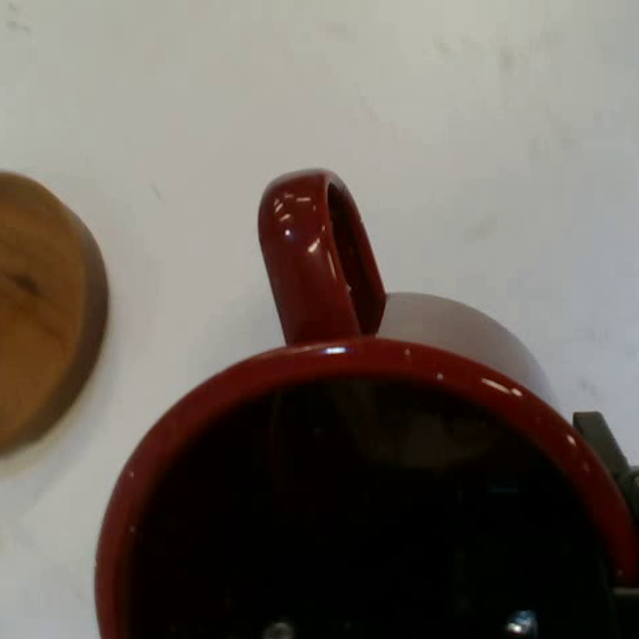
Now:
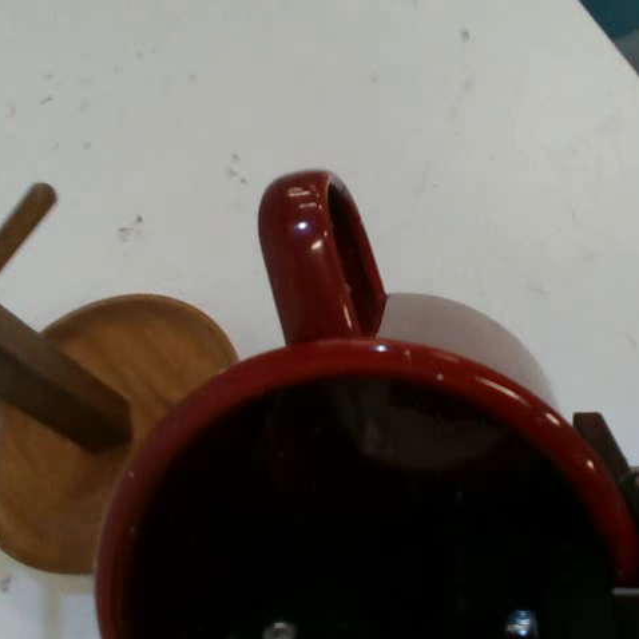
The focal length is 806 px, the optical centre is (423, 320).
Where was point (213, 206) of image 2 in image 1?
[6, 68]
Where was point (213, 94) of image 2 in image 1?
out of view
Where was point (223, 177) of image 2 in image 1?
[8, 34]
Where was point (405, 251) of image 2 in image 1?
[203, 44]
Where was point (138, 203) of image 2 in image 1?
out of view
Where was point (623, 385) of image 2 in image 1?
[445, 102]
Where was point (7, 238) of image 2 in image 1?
out of view
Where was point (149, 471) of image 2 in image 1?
on the gripper
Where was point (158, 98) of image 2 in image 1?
out of view
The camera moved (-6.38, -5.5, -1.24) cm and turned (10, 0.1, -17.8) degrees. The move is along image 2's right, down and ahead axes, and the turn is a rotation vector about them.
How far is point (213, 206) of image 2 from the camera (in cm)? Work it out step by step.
Match in image 1: (6, 68)
Lens distortion: small
Without the rotation = (6, 68) rotated by (-10, -0.1, 17.8) degrees = (96, 105)
Shift in x = 96 - 213 = -117 px
Pixels from centre = 96 - 423 = -327 px
Depth = (focal length * move right - pixels from centre * move ahead) / shift = (806 * (-6.38) - (-327) * (-1.24)) / (-117) = (-5142.28 - 405.48) / (-117) = -5547.76 / (-117) = 47.4 cm
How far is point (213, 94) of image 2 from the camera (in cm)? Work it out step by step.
Match in image 1: out of view, so can't triangulate
Estimated depth: about 52.9 cm
